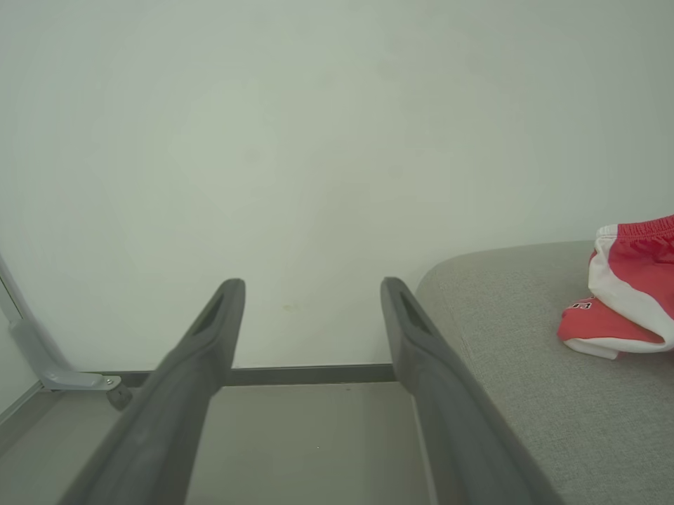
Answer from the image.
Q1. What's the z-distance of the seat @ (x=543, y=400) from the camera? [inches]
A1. 10.9 inches.

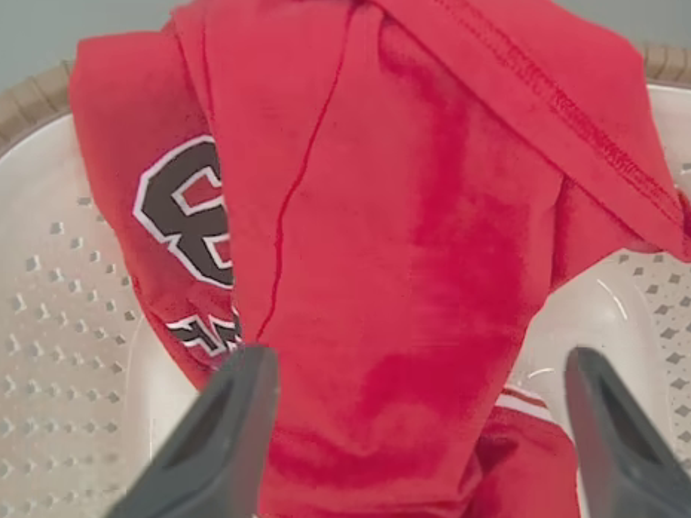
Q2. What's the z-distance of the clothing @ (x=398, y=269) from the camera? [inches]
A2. 9.2 inches.

